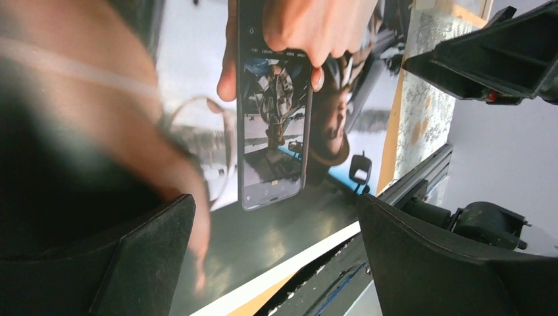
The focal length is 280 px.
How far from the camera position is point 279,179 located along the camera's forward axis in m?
0.21

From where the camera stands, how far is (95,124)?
0.11 meters

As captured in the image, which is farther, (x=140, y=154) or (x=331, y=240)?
(x=331, y=240)

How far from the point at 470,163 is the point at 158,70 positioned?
0.75m

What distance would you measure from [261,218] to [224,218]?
35 mm

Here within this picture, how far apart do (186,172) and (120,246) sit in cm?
7.0

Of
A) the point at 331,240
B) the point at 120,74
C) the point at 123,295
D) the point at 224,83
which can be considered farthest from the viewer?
the point at 331,240

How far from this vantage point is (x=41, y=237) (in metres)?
0.11

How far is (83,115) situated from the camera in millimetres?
108

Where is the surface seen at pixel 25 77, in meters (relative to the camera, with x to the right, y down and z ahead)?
(-0.085, -0.028, 0.094)

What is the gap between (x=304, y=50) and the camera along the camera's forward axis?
0.19 metres

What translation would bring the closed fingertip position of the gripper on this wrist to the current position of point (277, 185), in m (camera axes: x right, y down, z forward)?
(0.000, -0.001, 0.058)

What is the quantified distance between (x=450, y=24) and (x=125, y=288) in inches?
21.00

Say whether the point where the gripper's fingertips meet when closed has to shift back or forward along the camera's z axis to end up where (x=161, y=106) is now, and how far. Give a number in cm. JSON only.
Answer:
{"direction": "back", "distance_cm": 1.9}

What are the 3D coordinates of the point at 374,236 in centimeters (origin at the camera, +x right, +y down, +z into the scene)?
(4.1, 3.2, 12.2)

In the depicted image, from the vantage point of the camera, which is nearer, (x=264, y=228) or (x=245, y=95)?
(x=245, y=95)

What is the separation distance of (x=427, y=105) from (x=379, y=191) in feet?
0.60

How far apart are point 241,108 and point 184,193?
5.7 cm

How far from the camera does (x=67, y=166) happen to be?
0.355ft

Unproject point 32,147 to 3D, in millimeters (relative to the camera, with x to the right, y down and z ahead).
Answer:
(-88, -5, 99)

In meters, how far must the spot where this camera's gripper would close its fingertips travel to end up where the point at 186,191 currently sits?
0.05

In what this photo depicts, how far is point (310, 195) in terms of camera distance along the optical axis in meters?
0.24

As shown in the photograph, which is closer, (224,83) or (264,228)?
(224,83)

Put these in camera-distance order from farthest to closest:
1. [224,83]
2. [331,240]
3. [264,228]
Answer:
[331,240] → [264,228] → [224,83]

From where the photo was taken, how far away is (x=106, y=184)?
120mm

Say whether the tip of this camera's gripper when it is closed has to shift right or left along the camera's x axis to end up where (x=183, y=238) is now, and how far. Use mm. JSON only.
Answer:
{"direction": "left", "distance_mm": 43}

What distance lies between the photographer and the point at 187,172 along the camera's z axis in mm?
148
